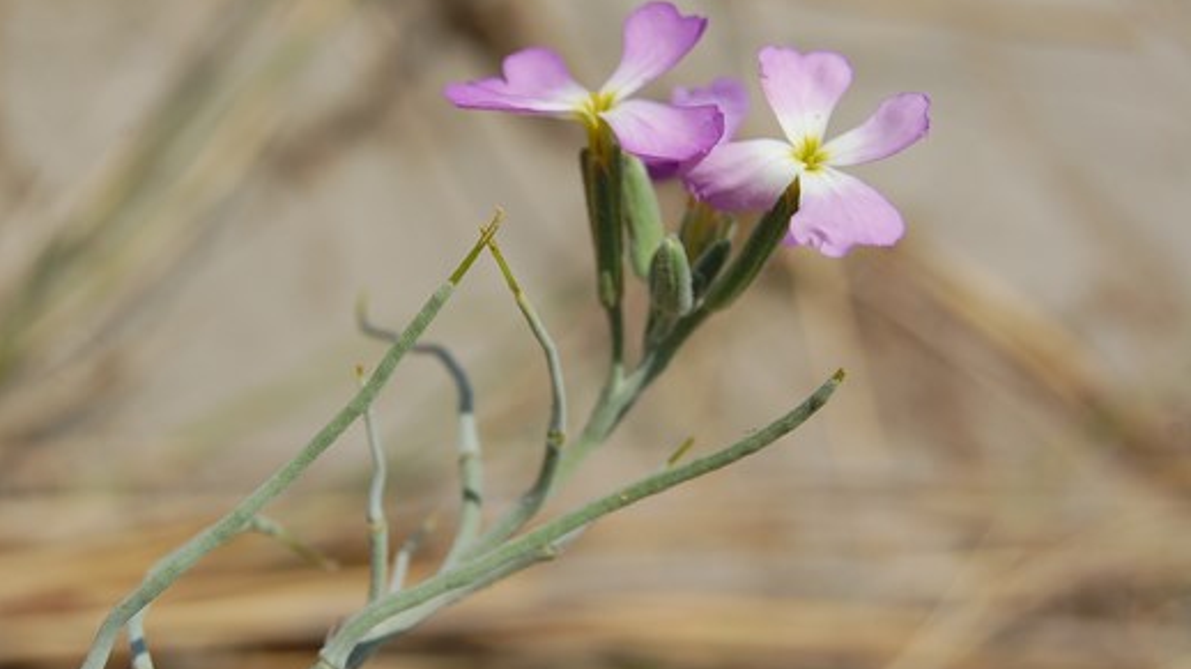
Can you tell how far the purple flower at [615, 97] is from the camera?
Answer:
8.1 inches.
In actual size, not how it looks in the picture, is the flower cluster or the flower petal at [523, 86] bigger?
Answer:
The flower cluster.
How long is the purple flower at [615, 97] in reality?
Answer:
0.8 inches.
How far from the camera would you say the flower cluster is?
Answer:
7.6 inches.
